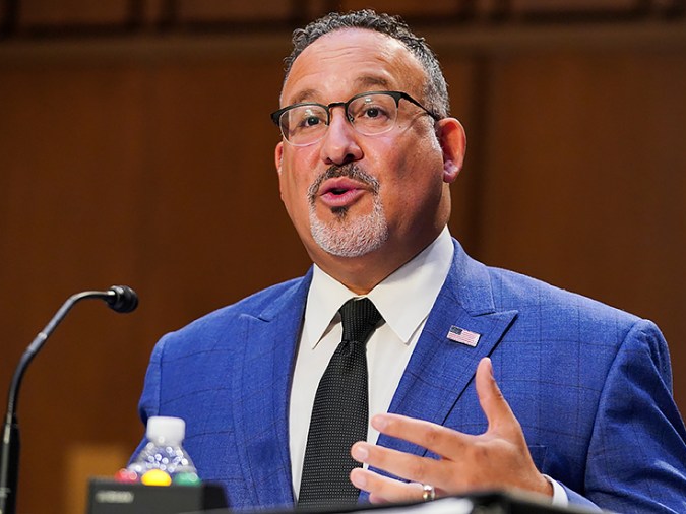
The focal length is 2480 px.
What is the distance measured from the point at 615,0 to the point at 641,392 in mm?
5437

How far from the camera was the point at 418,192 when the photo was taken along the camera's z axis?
4799mm

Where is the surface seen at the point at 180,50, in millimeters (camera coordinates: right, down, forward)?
(-690, -877, 10534)

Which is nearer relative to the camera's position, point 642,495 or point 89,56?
point 642,495

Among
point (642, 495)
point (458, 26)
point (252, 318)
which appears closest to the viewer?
point (642, 495)

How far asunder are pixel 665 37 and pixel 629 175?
1.85 ft

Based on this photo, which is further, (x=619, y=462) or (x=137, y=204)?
(x=137, y=204)

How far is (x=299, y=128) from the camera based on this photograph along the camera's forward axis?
4.86m

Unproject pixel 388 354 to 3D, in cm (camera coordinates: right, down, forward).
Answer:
(9, 18, 465)

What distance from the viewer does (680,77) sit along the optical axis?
9.55 m

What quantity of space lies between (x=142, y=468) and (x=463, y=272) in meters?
1.44

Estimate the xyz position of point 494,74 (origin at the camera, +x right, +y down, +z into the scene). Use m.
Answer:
(0.61, -0.74, 9.99)

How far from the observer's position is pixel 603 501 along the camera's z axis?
4213mm

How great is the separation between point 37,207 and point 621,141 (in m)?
2.62

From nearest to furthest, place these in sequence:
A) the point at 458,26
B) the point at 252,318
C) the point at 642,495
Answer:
the point at 642,495 → the point at 252,318 → the point at 458,26

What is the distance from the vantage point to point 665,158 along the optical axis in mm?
9461

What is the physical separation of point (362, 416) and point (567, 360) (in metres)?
0.39

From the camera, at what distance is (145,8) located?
10.6 m

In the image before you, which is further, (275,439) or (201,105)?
(201,105)

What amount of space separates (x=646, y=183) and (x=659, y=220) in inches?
6.0

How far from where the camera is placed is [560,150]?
31.9 ft

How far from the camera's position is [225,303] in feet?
33.3

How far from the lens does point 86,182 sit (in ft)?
34.6
